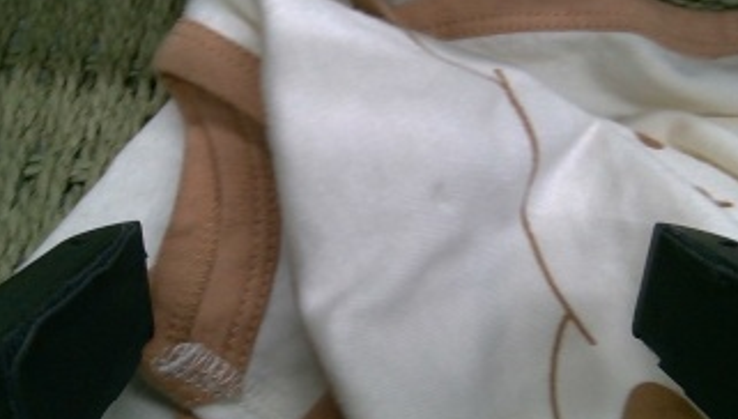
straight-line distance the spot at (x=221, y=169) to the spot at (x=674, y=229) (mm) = 88
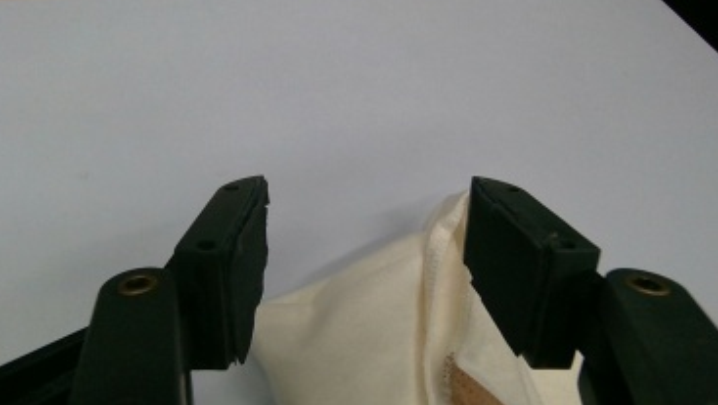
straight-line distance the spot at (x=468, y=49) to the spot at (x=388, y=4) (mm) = 59
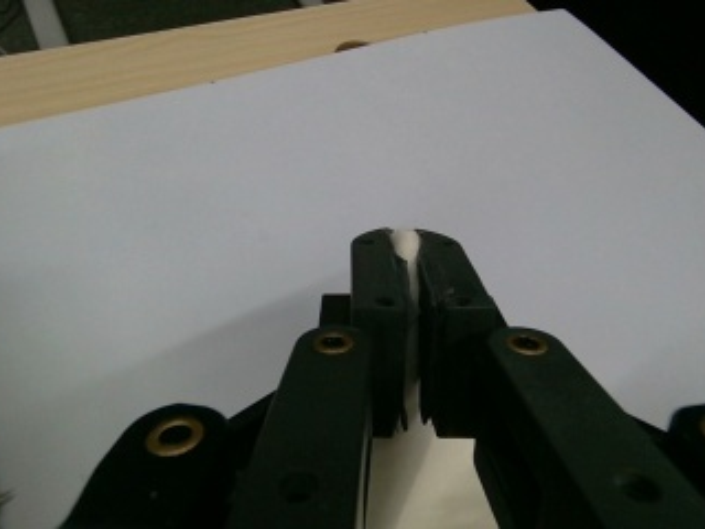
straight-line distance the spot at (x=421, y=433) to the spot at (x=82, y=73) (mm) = 398
